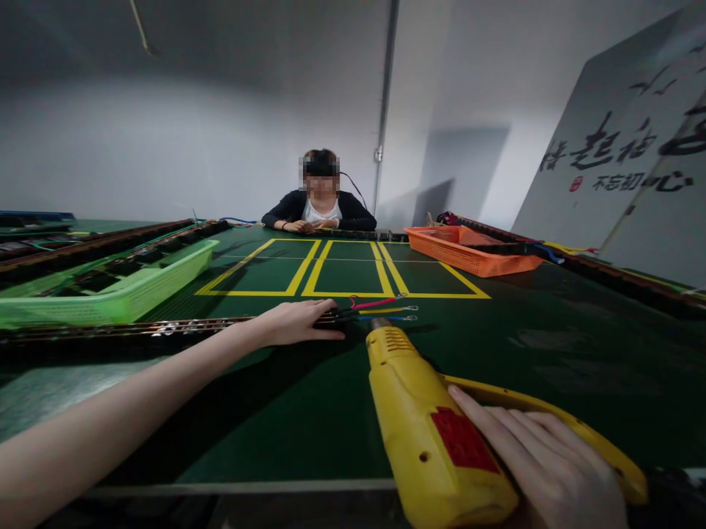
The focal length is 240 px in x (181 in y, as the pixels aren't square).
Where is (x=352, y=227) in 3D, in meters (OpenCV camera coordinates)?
(-0.003, -0.272, 1.292)

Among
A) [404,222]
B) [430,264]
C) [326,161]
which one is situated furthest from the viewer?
[404,222]

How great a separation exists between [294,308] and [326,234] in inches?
30.79

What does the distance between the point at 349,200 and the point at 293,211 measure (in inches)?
12.66

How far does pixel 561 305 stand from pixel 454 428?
49.0cm

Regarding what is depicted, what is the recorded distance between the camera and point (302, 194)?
1294 millimetres

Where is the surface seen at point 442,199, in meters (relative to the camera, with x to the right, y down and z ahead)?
(1.112, -1.079, 2.908)

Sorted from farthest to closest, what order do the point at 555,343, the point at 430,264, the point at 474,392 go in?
the point at 430,264, the point at 555,343, the point at 474,392

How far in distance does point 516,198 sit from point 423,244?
3.538 m

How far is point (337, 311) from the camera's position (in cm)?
36.1

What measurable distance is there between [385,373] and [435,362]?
0.372ft

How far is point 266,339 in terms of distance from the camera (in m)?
0.280

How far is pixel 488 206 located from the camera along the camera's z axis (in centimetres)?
323.4

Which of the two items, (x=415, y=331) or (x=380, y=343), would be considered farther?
(x=415, y=331)

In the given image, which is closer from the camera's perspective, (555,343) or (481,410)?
(481,410)

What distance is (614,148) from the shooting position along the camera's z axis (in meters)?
1.041

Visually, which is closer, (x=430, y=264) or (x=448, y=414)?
(x=448, y=414)

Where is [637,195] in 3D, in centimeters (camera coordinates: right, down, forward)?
(107.4, -34.6, 85.5)

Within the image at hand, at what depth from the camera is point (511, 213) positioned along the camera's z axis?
3.502m

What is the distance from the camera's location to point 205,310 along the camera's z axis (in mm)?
420

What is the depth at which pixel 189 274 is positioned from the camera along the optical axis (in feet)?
1.702

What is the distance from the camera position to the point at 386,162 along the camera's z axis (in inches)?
96.68

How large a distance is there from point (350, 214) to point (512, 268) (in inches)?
35.23
